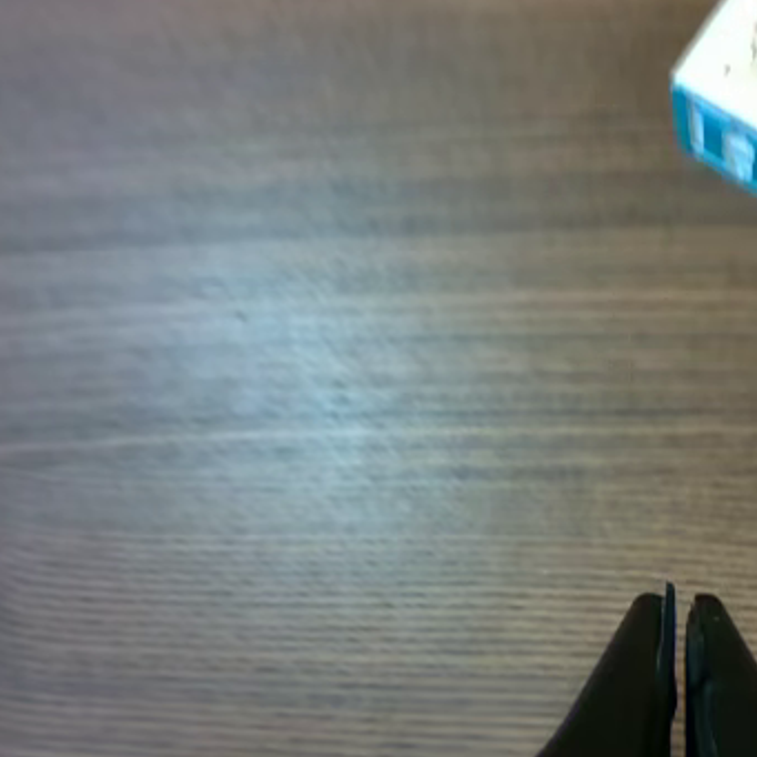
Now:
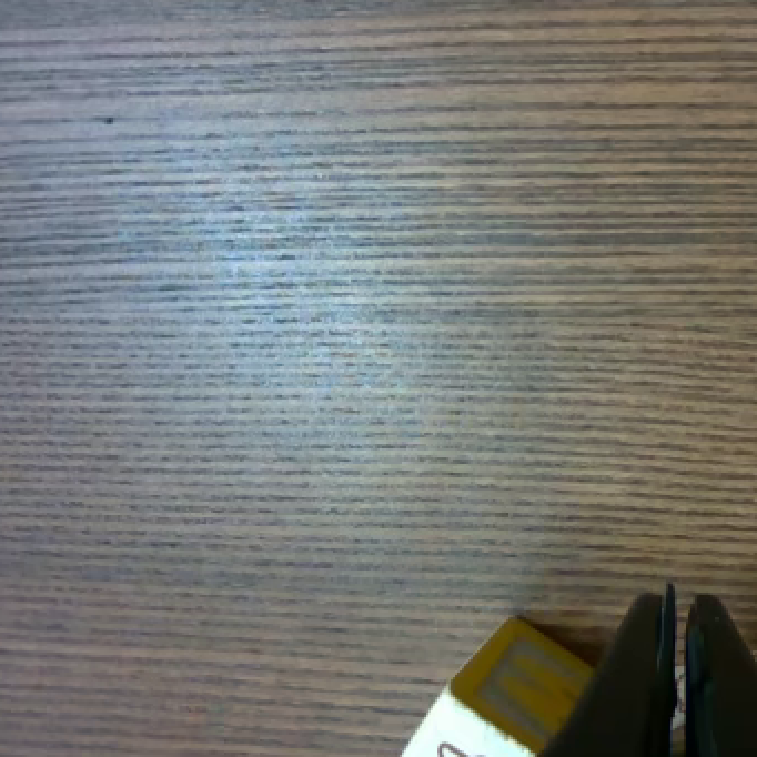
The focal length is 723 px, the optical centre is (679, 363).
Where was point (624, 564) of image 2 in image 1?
hidden
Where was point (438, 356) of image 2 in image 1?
[503, 508]
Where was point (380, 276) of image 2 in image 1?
[456, 442]
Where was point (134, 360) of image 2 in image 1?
[249, 511]
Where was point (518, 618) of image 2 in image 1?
hidden
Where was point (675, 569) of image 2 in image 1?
hidden
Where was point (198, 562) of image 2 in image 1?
[294, 686]
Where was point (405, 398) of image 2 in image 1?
[475, 543]
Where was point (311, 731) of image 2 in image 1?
out of view
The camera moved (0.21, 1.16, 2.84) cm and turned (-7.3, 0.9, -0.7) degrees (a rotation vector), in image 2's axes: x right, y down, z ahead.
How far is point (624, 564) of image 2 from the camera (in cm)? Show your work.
Same point in image 1: hidden, so can't triangulate
Estimated depth ≈ 12.2 cm
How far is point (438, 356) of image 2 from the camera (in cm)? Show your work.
Same point in image 1: (503, 508)
Lens distortion: small
Without the rotation = (503, 508) rotated by (7.3, -0.9, 0.7) degrees = (493, 412)
Disparity in y = 412 − 356 = 56 px
Pixels from centre = 412 − 363 = 49 px
Depth = (focal length × move down − pixels from centre × move ahead) ÷ disparity = (723 × 1.16 − 49 × 2.84) ÷ 56 = (838.68 − 139.16) ÷ 56 = 699.52 ÷ 56 = 12.5 cm
